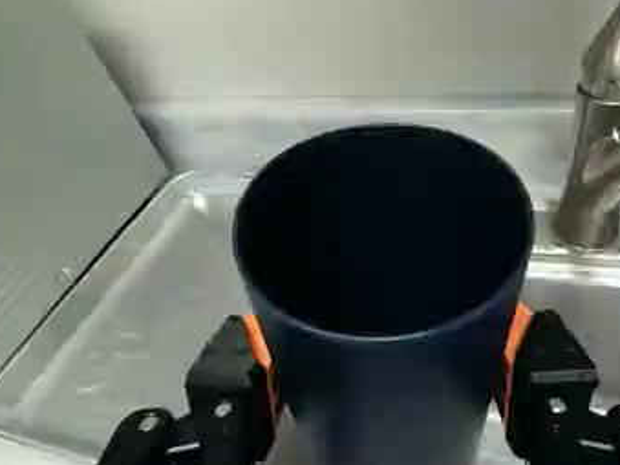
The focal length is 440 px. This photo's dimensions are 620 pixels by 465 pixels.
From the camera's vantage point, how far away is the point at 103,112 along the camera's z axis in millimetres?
497

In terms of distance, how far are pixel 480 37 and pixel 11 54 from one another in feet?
1.354

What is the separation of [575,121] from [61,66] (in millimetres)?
463

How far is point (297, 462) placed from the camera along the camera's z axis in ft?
1.481

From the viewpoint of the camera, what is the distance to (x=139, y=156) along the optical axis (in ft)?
1.792

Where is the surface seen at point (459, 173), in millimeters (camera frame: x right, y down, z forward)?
(48, -19, 134)

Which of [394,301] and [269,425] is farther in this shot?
[394,301]

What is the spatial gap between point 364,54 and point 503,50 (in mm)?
141

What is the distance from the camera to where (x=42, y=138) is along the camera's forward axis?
0.444m

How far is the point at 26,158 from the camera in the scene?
43.3cm

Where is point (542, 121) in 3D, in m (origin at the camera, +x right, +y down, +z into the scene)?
(0.230, -0.110, 0.401)

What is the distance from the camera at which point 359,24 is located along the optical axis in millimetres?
428

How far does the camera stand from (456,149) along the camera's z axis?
131 millimetres

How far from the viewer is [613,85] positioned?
0.875 feet

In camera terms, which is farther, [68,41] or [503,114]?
[68,41]

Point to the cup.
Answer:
[379,407]

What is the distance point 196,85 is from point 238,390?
50.0 centimetres
